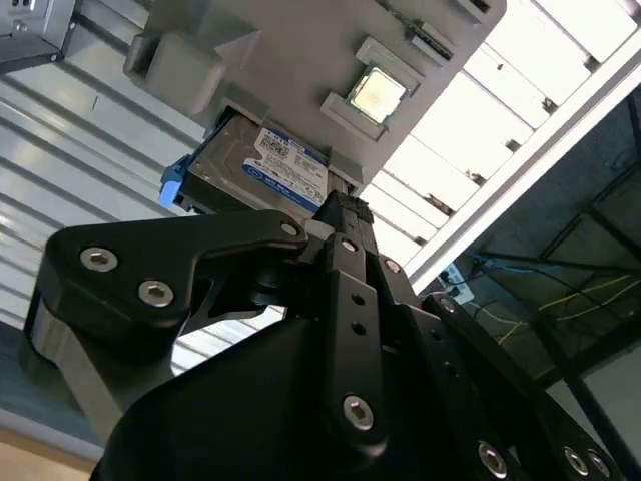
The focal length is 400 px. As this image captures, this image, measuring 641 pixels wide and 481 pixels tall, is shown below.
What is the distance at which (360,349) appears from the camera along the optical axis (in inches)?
3.18

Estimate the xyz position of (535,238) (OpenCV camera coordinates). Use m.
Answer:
(0.729, 0.005, 1.329)

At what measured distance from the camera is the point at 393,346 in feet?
0.332

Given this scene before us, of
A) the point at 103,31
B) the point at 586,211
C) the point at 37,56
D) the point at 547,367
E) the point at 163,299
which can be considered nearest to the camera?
the point at 163,299

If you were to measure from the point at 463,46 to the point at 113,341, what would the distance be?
31.5cm

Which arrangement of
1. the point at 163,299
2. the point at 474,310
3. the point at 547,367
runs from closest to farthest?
the point at 163,299
the point at 474,310
the point at 547,367

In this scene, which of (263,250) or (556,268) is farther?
(556,268)

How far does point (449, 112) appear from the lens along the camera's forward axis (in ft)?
1.087

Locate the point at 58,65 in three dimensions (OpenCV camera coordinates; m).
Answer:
(-0.214, -0.141, 0.322)

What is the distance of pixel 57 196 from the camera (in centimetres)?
38.5

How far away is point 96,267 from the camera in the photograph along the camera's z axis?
0.239ft

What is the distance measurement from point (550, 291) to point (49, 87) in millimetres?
1533

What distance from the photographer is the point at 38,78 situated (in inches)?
12.89

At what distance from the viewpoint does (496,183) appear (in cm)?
36.2

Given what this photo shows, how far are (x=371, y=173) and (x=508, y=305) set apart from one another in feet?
4.204

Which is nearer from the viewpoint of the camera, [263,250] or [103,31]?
[263,250]

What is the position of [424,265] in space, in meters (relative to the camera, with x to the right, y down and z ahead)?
(0.109, 0.028, 0.412)

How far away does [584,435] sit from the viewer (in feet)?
0.300

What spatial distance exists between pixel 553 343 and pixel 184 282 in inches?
62.93

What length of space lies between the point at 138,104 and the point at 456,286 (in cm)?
128.4

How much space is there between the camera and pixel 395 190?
0.369 m

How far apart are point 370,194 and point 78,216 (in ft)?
0.957
